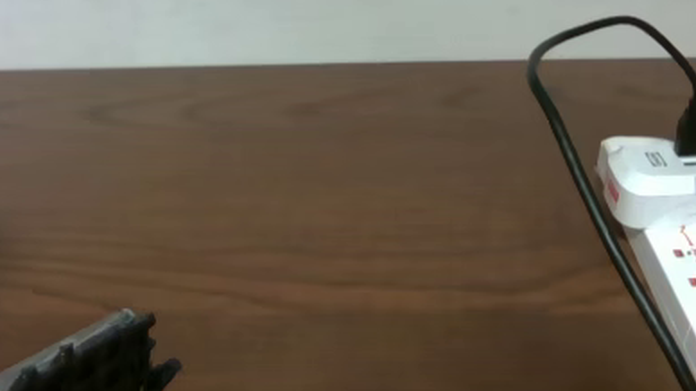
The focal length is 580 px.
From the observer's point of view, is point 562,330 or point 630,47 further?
point 630,47

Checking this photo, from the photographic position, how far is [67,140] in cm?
54.2

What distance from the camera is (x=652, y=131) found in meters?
0.438

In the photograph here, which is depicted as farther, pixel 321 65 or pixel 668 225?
pixel 321 65

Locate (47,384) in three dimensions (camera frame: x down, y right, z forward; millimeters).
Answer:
(24, -38, 83)

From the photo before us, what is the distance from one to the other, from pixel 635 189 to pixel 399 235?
0.485ft

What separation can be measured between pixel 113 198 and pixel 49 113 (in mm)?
198

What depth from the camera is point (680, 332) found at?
0.275 meters

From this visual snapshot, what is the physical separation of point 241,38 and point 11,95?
24.1 centimetres

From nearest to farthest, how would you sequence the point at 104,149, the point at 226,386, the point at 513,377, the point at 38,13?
1. the point at 513,377
2. the point at 226,386
3. the point at 104,149
4. the point at 38,13

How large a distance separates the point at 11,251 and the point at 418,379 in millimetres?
292

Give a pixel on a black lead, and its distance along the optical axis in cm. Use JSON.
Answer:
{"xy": [693, 128], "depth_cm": 31.3}

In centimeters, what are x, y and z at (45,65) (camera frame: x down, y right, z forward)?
(-14.2, -32.3, 66.9)

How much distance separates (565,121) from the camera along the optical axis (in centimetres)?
46.8

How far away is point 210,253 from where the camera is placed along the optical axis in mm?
388

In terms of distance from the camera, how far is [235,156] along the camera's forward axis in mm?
485

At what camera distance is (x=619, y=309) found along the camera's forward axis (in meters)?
0.302

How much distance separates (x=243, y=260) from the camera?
37.8 centimetres

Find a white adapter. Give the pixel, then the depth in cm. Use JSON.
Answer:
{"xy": [661, 174], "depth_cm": 31.4}
